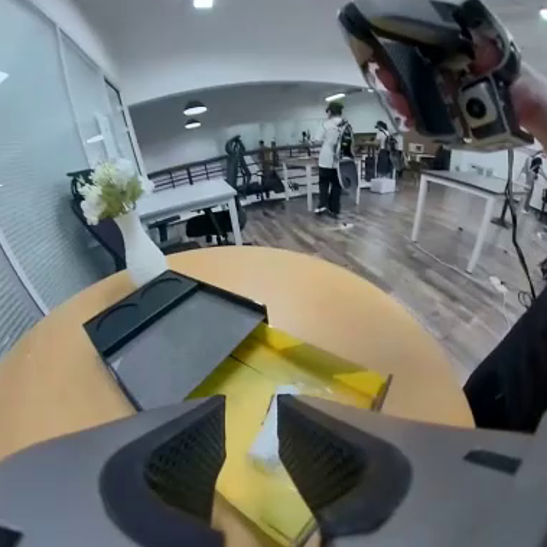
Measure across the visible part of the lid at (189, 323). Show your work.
True span ≈ 21.1 cm
Edge pixels: (114, 374), (233, 295)
Span in the image = √((233 − 114)² + (374 − 295)²) = 143 px
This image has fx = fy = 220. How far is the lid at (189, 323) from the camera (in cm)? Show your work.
Depth = focal length × true span ÷ span in the image = 220 × 21.1 ÷ 143 = 32.5 cm
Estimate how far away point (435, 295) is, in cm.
132.1
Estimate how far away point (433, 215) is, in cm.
245.4
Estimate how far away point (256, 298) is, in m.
0.45
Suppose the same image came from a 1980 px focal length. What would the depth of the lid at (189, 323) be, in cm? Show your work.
Depth = focal length × true span ÷ span in the image = 1980 × 21.1 ÷ 143 = 292.2 cm
